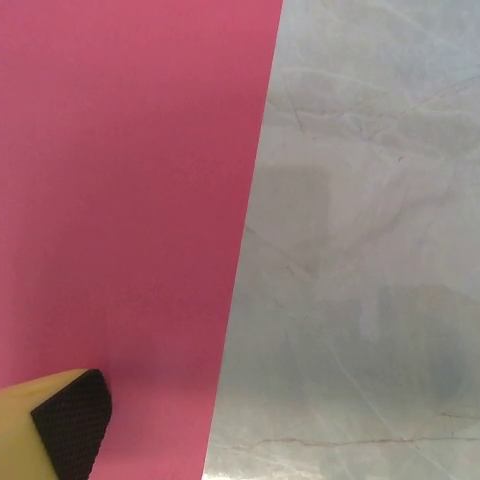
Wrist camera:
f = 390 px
Where does the pink paper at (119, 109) sit relative to the end effector, in its frame, along all three axes?
a: 4.0 cm left, 6.0 cm up and 2.5 cm forward
b: 4.0 cm left, 6.0 cm down and 2.5 cm forward
c: 4.0 cm right, 6.0 cm down and 2.5 cm forward
d: 4.0 cm right, 6.0 cm up and 2.5 cm forward
a
